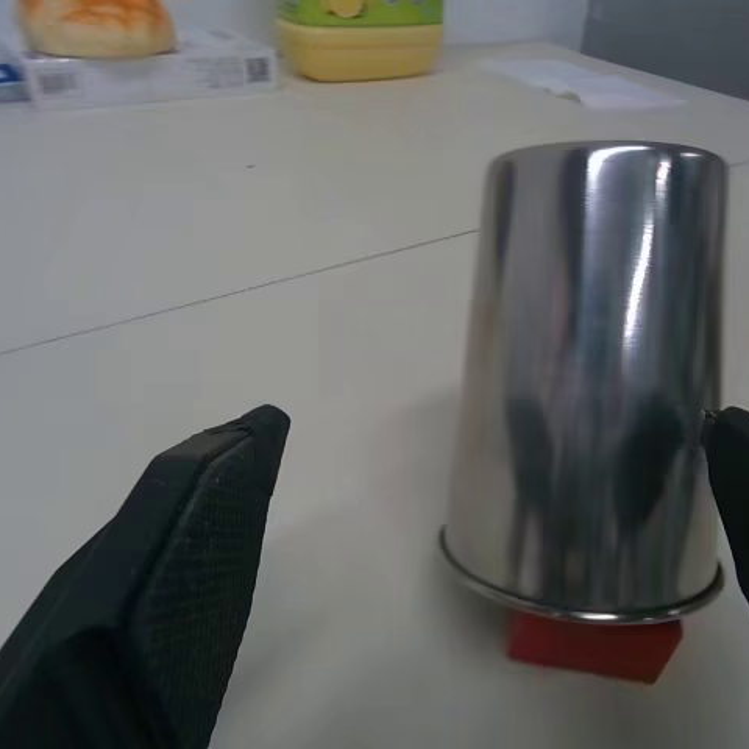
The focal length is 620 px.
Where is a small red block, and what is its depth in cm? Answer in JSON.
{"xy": [624, 651], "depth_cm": 11.9}
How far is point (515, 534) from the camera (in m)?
0.112
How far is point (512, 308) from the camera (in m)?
0.116
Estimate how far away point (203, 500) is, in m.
0.070
